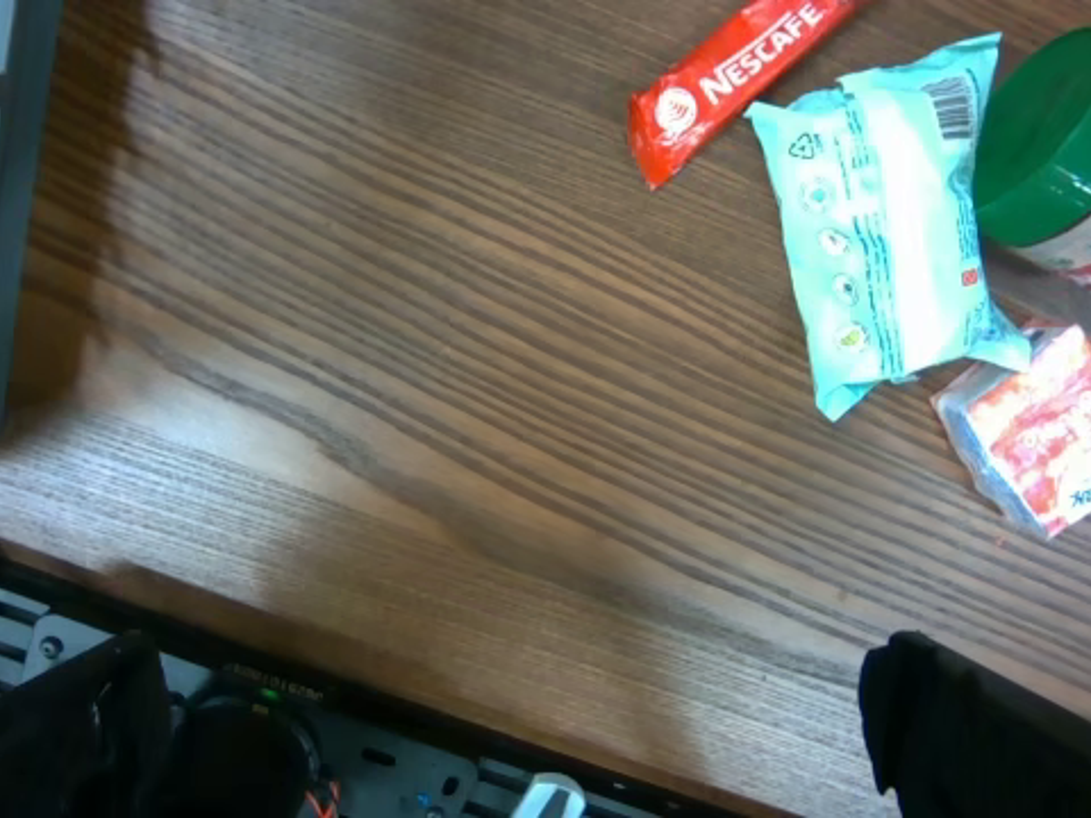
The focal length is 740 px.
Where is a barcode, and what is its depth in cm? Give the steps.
Position in the image: (948, 92)
Edge pixels: (944, 79), (959, 137)
Size in pixels = √((959 − 944)² + (137 − 79)²) = 60 px
Physical size ≈ 2.1 cm
Depth = focal length × physical size ÷ size in pixels = 740 × 2.1 ÷ 60 = 25.9 cm
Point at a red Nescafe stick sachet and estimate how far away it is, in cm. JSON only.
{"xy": [708, 89], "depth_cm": 26.4}
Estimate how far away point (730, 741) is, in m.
0.353
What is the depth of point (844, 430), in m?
0.310
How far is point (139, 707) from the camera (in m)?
0.090
